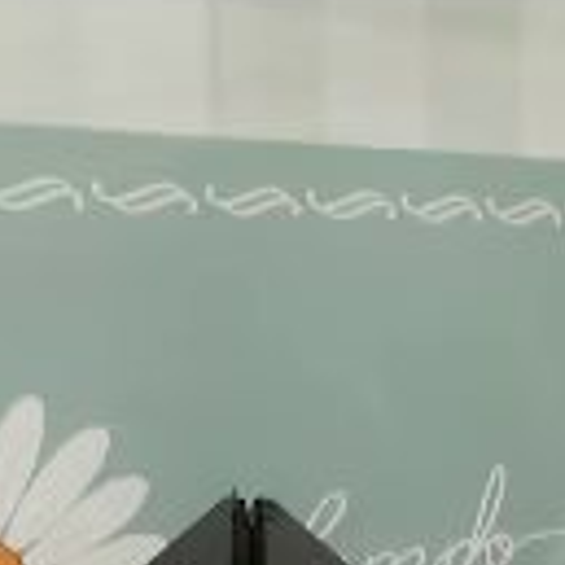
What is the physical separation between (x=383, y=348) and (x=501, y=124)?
92mm

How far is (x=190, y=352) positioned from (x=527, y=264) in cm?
13.3

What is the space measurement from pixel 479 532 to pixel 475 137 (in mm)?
138

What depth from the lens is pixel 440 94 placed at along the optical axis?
1.201ft

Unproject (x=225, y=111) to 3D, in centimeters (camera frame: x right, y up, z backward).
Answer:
(-1.8, 5.3, -33.1)

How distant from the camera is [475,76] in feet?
1.222

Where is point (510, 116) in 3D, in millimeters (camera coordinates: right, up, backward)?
(80, 59, -379)

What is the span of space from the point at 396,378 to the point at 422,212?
57 mm

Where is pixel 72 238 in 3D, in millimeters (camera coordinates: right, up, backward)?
(-61, 13, -308)

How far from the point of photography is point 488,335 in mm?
371

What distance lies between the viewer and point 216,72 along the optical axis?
0.330 meters

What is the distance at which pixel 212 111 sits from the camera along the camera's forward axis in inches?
12.94

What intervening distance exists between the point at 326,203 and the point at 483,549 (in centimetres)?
13.5

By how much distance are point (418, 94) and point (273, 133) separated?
0.057 metres

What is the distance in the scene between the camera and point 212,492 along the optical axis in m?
0.323

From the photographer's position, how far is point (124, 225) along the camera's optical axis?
1.033 feet

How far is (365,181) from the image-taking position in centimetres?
35.2

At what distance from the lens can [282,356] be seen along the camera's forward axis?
0.336 m
